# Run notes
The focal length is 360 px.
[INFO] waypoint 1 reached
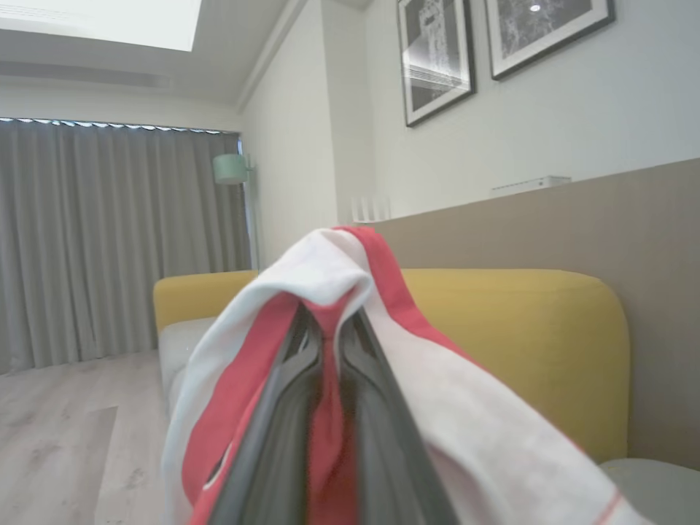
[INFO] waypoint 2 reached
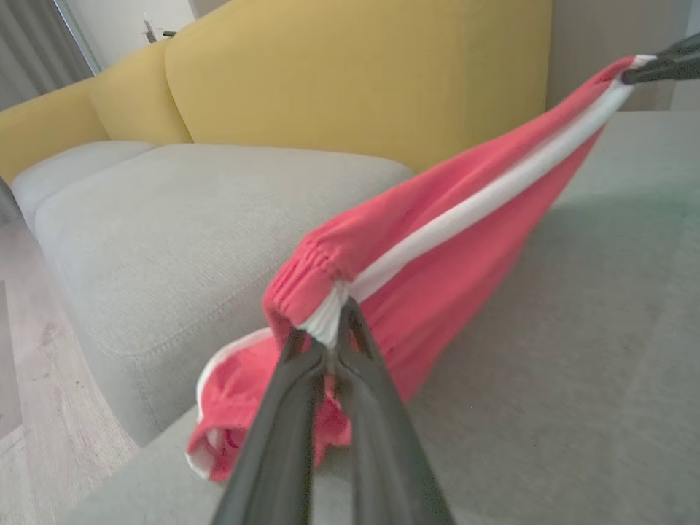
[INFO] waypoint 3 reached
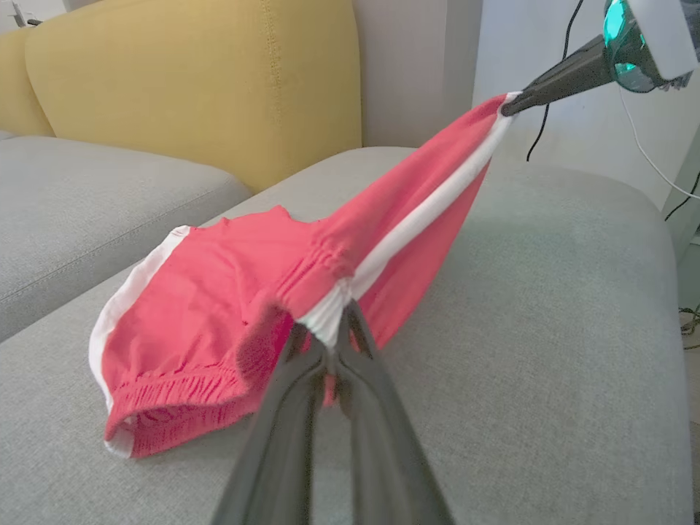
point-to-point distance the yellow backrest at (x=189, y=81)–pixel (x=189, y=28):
0.10m
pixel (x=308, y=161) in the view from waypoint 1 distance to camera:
2.22m
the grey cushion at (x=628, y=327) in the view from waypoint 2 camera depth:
0.20m
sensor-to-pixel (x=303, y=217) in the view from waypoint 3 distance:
0.44m
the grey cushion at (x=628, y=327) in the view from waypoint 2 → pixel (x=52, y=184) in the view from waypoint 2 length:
1.66m
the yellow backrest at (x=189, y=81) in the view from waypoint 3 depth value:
0.73m
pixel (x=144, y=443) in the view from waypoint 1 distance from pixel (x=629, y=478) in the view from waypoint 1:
1.63m
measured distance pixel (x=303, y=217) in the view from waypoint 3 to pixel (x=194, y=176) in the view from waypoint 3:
0.35m
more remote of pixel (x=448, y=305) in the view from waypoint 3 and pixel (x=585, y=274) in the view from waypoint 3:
pixel (x=585, y=274) in the view from waypoint 3
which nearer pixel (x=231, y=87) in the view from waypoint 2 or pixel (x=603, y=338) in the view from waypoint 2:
pixel (x=603, y=338) in the view from waypoint 2
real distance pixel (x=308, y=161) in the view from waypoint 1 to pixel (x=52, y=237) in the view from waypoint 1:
2.30m
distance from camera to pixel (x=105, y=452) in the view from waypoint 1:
1.35m
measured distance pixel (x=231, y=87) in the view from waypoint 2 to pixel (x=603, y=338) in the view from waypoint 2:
1.04m
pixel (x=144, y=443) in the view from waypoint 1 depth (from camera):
1.42m
